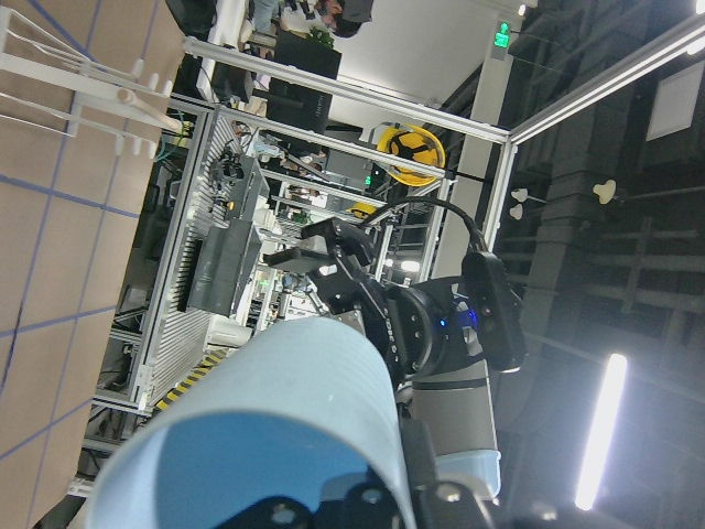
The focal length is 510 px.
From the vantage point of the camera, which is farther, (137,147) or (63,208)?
(137,147)

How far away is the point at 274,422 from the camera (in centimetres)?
19.2

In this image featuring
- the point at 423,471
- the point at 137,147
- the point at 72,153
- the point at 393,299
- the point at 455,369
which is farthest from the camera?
the point at 137,147

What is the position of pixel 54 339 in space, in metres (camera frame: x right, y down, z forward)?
(-0.545, 0.138, 0.915)

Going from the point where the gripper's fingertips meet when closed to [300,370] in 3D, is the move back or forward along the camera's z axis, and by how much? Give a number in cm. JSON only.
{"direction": "back", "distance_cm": 2.0}

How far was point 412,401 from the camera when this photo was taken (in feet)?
1.404

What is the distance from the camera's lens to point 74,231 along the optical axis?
0.878m

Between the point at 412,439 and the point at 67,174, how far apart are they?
0.843 meters

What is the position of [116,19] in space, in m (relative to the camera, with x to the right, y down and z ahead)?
(-0.388, -0.393, 0.817)

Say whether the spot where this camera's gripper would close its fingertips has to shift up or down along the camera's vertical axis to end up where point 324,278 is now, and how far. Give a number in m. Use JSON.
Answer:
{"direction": "up", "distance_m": 0.048}

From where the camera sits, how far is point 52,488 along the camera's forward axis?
107.5 centimetres

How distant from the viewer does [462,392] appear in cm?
43.0

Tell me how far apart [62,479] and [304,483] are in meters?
1.180

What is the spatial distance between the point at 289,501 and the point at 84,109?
2.794 ft

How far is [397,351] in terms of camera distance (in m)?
0.383

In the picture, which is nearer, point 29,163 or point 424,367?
point 424,367

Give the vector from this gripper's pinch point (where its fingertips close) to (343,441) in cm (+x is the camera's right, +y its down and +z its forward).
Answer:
(-1.5, -1.8, -4.4)

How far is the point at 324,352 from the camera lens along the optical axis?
157mm

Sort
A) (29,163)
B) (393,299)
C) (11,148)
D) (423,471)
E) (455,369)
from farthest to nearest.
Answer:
1. (29,163)
2. (11,148)
3. (455,369)
4. (393,299)
5. (423,471)

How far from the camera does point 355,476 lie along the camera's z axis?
0.411 feet

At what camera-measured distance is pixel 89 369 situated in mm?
1105

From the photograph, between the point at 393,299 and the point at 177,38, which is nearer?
the point at 393,299

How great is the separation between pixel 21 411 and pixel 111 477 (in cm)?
91.9

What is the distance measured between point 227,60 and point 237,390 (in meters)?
1.178

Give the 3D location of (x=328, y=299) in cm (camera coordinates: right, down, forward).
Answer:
(-2.1, 2.6, 37.9)

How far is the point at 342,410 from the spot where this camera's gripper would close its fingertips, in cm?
4.4

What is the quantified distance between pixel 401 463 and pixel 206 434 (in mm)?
86
